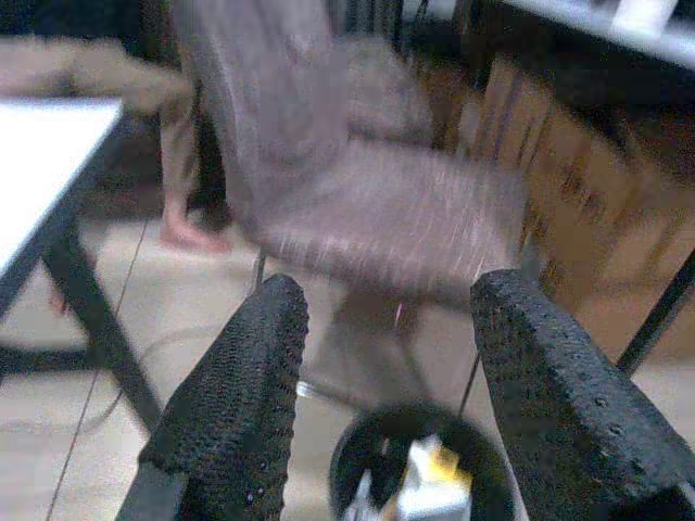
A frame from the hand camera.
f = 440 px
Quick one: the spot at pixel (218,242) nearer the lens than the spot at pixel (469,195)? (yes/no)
no

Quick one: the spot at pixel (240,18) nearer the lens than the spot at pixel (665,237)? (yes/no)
yes

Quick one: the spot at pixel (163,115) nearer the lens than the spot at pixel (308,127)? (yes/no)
no

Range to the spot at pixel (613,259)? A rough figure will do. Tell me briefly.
Along the camera's viewing axis, the spot at pixel (613,259) is 80 cm out.

